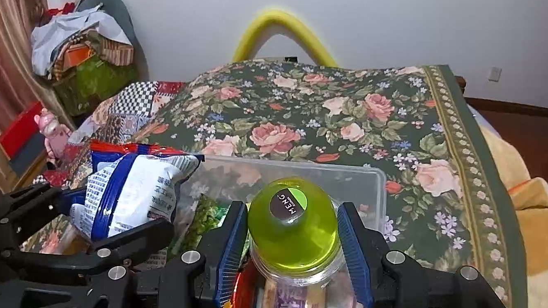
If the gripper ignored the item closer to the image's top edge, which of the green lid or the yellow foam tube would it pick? the green lid
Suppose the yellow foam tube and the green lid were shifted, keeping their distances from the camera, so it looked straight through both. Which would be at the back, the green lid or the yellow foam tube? the yellow foam tube
